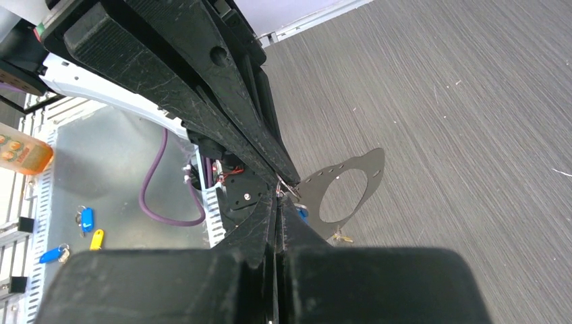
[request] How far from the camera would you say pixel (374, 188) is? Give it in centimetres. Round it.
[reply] 43 cm
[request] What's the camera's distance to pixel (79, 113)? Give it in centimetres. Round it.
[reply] 68 cm
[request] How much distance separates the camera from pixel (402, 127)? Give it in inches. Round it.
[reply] 18 in
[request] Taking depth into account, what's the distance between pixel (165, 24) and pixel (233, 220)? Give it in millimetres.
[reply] 386 mm
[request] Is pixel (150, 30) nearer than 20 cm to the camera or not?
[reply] Yes
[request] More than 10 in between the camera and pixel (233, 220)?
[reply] Yes
